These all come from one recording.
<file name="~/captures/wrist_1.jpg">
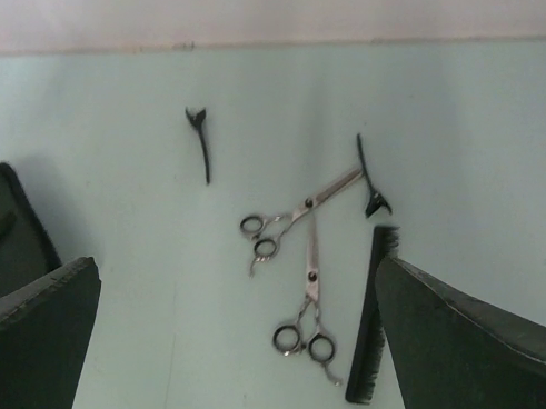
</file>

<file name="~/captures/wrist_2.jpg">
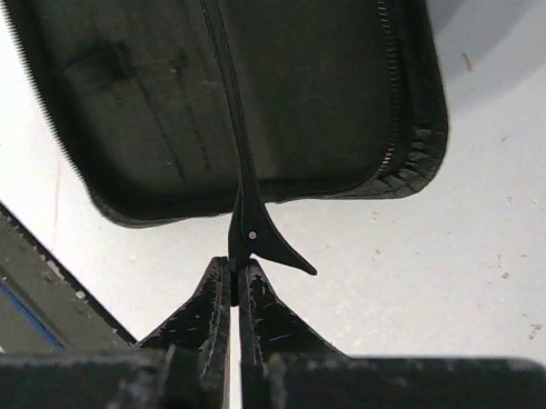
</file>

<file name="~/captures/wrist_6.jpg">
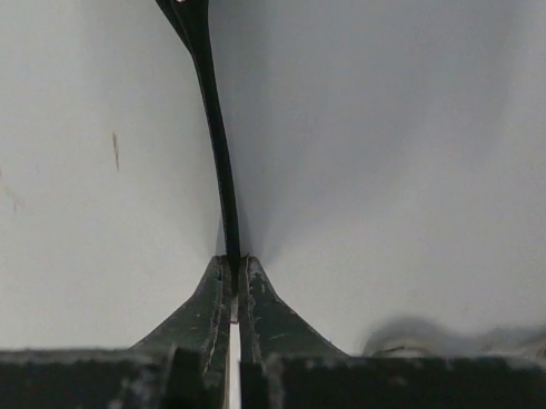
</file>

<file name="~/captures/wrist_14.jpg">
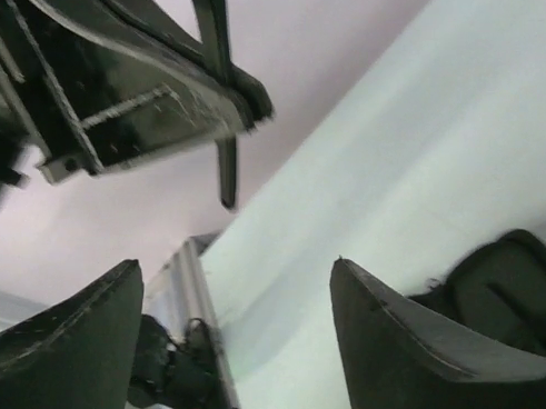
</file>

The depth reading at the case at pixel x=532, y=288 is 0.361 metres.
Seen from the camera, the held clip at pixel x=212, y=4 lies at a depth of 0.150 metres.
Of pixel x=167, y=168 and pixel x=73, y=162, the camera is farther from pixel x=167, y=168.
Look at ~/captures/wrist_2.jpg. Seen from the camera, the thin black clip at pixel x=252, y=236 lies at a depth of 0.130 metres.
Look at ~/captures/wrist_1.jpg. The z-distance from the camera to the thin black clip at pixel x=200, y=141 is 0.566 metres.
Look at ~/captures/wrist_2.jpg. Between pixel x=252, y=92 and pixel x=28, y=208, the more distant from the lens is pixel x=28, y=208.
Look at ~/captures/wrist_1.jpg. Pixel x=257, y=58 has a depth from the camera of 0.654 metres.
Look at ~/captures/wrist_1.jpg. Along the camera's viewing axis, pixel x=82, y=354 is 0.131 metres out.
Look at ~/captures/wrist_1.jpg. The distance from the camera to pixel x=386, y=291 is 0.143 metres.
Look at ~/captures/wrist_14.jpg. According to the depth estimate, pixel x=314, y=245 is 0.599 metres from the camera.
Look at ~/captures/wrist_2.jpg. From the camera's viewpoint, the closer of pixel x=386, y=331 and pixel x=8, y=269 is pixel x=386, y=331.
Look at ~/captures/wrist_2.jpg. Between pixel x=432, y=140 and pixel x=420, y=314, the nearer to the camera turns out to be pixel x=432, y=140.
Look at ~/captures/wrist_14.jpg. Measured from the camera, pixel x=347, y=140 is 0.666 metres away.
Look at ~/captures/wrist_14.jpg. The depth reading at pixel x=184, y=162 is 0.782 metres.
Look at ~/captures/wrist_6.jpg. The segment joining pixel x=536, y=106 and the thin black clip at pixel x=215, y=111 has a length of 0.085 metres.
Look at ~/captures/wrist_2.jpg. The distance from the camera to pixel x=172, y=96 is 0.219 metres.
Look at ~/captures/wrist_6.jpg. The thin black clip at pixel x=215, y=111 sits 0.134 metres from the camera.
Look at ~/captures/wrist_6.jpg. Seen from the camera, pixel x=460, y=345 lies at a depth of 0.154 metres.
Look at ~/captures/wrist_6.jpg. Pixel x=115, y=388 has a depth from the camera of 0.032 metres.
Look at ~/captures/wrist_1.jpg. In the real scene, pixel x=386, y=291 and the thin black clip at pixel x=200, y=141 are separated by 0.451 metres, point to point.
